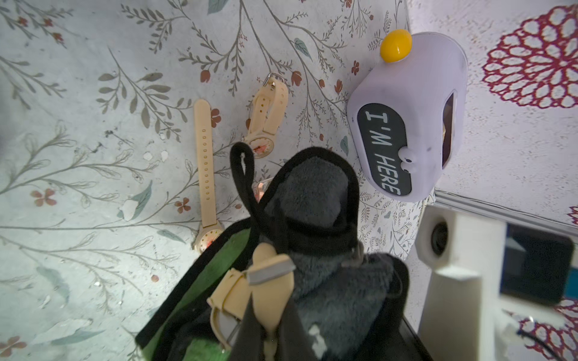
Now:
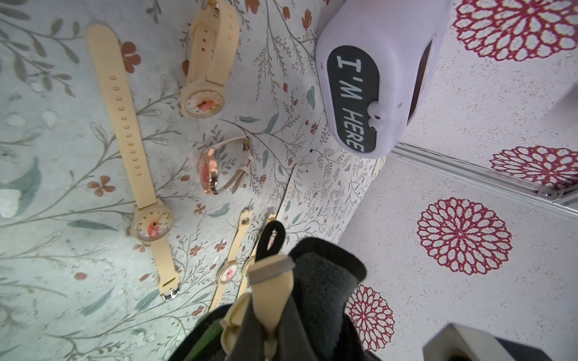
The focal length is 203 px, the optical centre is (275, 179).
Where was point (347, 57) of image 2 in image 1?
[374, 111]
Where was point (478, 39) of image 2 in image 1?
[513, 91]
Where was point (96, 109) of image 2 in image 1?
[190, 151]
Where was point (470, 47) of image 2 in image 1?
[506, 98]
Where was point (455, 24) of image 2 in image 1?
[484, 80]
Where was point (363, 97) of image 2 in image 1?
[393, 143]
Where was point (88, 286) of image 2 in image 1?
[157, 289]
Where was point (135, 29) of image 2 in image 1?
[221, 100]
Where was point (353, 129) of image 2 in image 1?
[387, 173]
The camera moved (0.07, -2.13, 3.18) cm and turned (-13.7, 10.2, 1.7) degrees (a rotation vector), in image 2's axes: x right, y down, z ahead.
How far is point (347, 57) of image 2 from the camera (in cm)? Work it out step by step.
In image 1: (374, 111)
Lens distortion: small, but non-square pixels can throw off triangulation
Depth ≈ 20.1 cm
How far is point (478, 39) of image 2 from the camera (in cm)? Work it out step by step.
In image 1: (513, 91)
Lens distortion: small, but non-square pixels can throw off triangulation
Depth ≈ 33.9 cm
